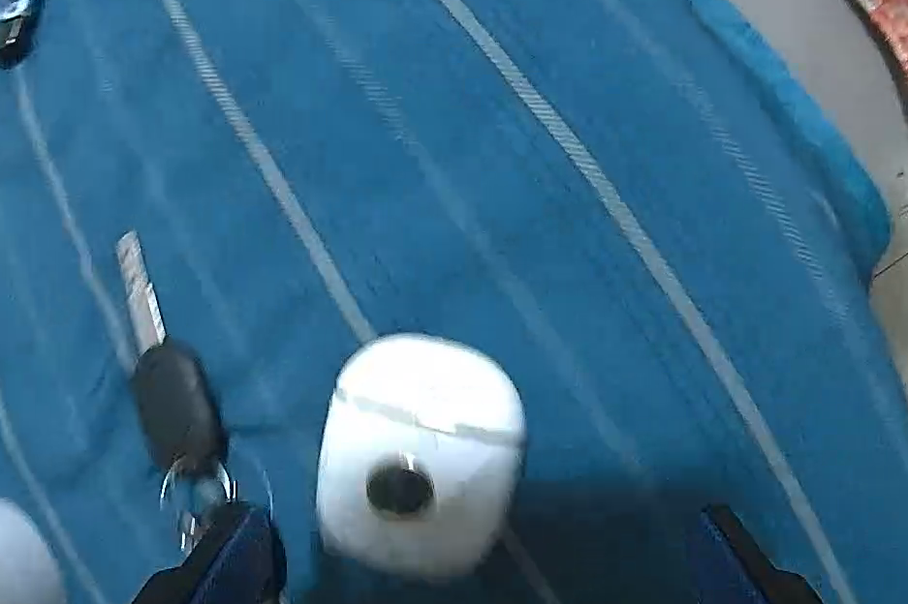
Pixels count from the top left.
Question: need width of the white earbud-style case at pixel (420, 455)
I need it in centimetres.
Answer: 4.6 cm

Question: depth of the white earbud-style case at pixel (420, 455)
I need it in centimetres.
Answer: 13.3 cm

